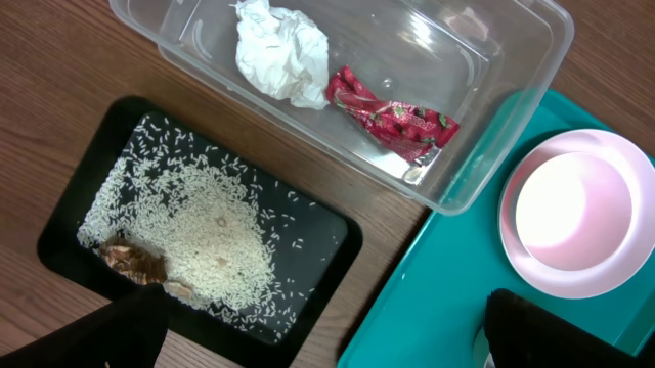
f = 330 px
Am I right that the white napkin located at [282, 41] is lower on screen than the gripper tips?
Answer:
no
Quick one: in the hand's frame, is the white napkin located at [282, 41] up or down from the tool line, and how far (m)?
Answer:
up: 0.057 m
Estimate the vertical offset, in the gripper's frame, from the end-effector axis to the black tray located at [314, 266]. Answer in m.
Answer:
down: 0.169 m
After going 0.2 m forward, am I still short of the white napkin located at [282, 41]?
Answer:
yes
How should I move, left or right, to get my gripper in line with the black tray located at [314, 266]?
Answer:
left
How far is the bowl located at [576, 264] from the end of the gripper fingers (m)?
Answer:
around 0.389 m
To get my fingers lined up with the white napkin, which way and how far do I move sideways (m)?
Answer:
left: 0.042 m
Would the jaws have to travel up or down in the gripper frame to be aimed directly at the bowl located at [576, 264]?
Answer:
down
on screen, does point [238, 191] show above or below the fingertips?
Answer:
above
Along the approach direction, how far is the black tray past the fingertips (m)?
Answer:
around 0.217 m
